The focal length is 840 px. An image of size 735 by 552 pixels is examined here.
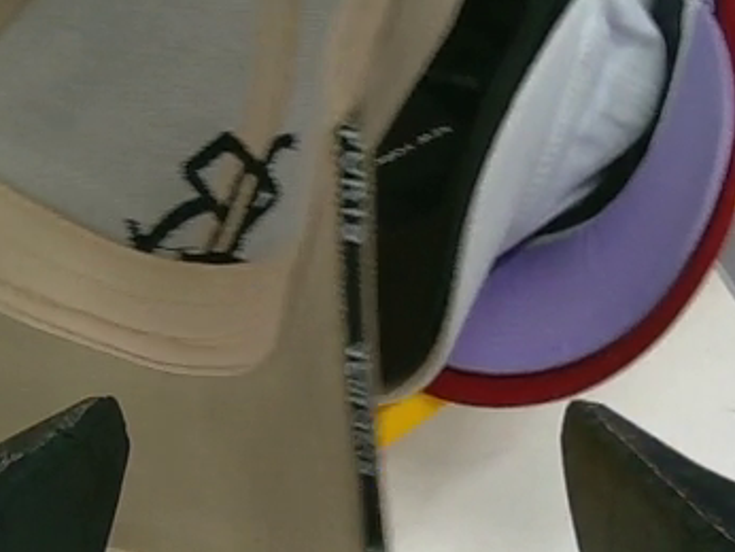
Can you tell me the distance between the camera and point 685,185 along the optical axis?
0.289 metres

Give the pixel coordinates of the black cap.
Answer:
(428, 192)

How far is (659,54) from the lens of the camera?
0.338m

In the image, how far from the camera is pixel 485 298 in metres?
0.333

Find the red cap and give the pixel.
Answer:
(557, 387)

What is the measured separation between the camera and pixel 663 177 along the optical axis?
0.299 meters

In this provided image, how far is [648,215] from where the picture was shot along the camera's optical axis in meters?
0.298

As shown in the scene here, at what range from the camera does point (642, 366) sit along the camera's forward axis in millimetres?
452

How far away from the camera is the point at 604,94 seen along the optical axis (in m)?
0.329

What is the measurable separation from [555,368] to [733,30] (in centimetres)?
17.7

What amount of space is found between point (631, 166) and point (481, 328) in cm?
9.0

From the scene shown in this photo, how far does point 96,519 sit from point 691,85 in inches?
10.57

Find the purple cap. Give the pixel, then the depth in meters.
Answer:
(642, 213), 0.301 meters

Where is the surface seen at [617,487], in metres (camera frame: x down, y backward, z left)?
(0.029, -0.114, -0.035)

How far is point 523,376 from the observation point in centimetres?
31.0

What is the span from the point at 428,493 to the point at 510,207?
0.159 metres

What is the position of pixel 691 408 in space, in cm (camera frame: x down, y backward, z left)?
(7.3, -45.3, -17.8)

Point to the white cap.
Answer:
(589, 64)
